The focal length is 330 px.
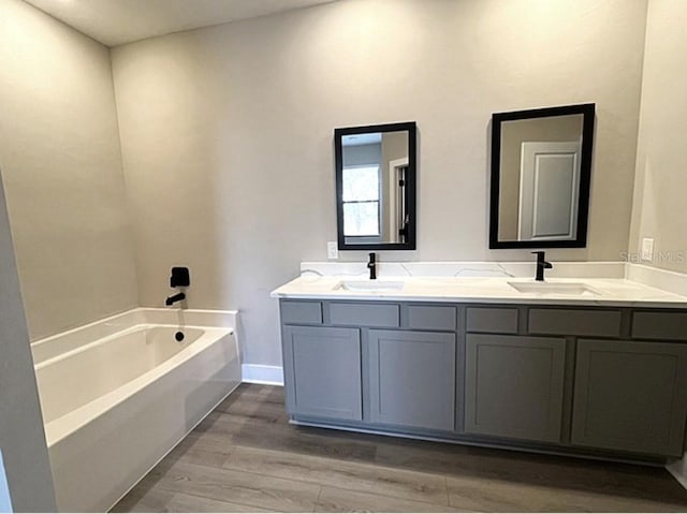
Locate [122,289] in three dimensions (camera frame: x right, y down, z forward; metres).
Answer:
(-1.80, 0.26, 2.72)

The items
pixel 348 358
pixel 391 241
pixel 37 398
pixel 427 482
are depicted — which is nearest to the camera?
pixel 37 398

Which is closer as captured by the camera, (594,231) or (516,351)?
(516,351)

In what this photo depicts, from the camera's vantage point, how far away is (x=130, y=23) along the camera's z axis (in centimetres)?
233

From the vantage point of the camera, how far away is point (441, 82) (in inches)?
83.7

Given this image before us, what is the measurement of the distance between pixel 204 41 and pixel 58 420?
252 centimetres

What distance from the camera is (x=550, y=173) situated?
205cm

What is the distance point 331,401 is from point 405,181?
1485 mm

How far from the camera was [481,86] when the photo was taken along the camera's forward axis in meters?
2.08

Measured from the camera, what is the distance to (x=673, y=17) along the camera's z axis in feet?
5.47

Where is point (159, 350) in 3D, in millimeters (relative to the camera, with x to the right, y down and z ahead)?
(-1531, 777, 2771)

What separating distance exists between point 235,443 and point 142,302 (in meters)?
1.57

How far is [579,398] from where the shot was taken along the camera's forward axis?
1.69 m

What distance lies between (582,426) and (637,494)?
0.32m

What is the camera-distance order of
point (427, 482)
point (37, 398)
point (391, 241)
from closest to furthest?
point (37, 398) < point (427, 482) < point (391, 241)

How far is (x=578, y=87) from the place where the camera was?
6.44 feet

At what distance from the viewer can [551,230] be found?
2096mm

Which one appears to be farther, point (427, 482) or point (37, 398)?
point (427, 482)

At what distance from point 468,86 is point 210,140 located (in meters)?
1.86

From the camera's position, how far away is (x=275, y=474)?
5.72 ft

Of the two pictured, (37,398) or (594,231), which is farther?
(594,231)

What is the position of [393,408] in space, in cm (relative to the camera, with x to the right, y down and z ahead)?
(29, 87, 192)

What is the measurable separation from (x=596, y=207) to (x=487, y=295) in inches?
38.1
